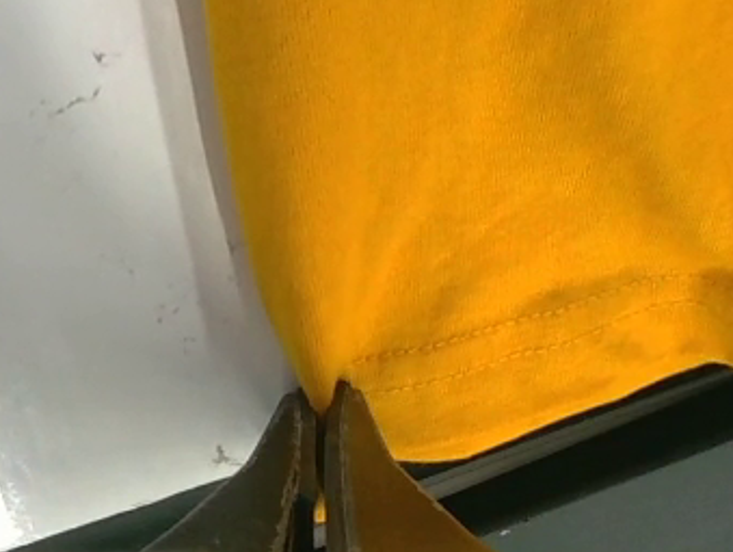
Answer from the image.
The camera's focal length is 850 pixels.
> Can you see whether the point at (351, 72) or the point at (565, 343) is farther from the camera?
the point at (565, 343)
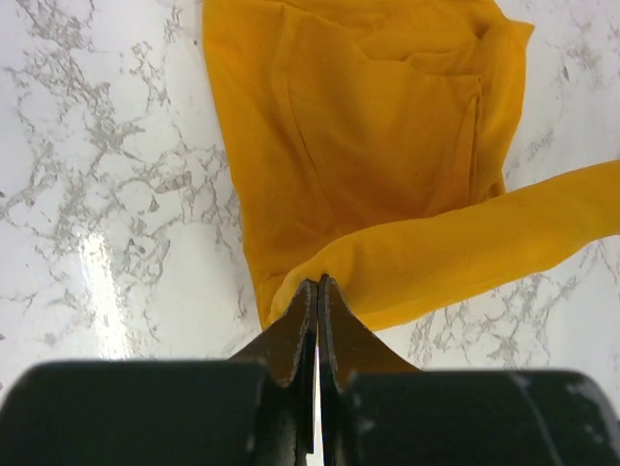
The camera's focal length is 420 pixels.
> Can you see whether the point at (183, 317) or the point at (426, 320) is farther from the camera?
the point at (426, 320)
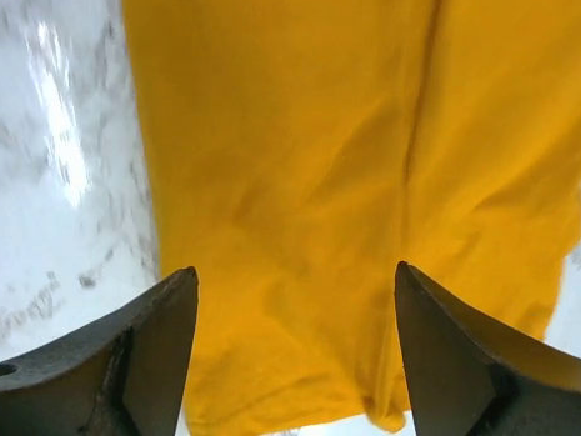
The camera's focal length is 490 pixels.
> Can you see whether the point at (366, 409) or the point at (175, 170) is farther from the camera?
the point at (366, 409)
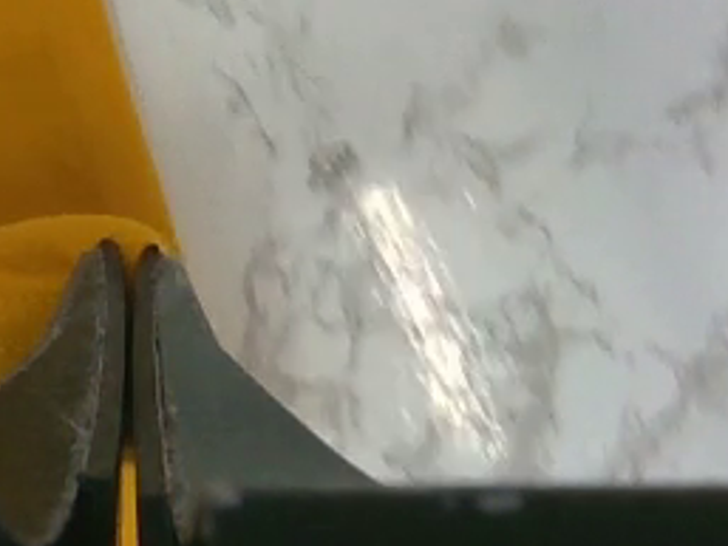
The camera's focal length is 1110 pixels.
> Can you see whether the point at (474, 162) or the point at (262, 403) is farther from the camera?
the point at (474, 162)
